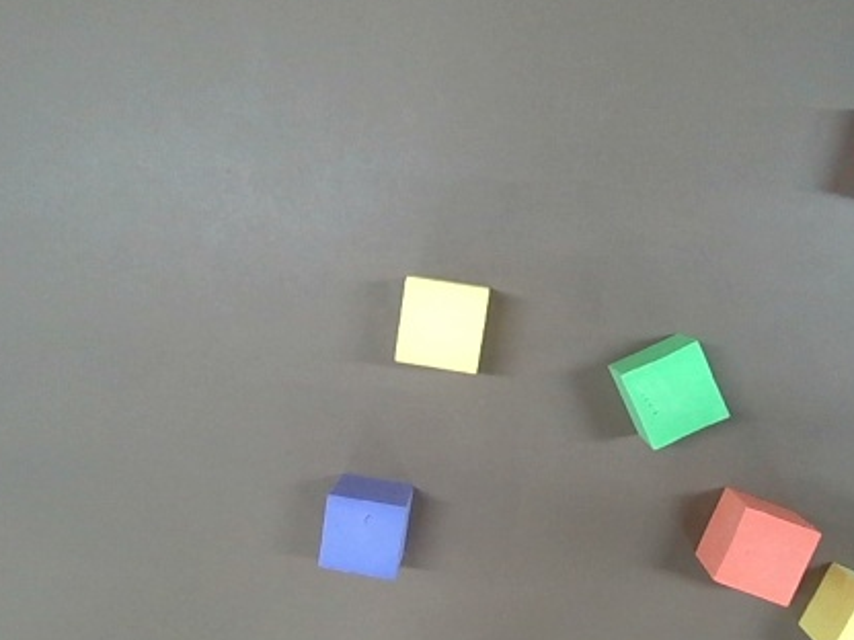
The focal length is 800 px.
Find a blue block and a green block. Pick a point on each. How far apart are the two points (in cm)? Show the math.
Blue block: pixel (366, 524), depth ≈ 60.1 cm
Green block: pixel (666, 384), depth ≈ 57.2 cm
Gap in the image plane ≈ 24.2 cm
Depth gap = 60.1 - 57.2 = 2.9 cm
Straight-line distance = √(gap in the image plane² + depth gap²) = √(24.2² + 2.9²) = 24.4 cm
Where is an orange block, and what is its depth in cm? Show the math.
Position in the image: (758, 548)
Edges: (738, 589), (775, 504)
Apparent size = √((775 - 738)² + (589 - 504)²) = 93 px
True size ≈ 6.9 cm
Distance from the camera = focal length × true size / apparent size = 800 × 6.9 / 93 = 59.4 cm
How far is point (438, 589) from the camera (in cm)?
67.0
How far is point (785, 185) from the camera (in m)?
0.603
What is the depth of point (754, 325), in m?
0.621
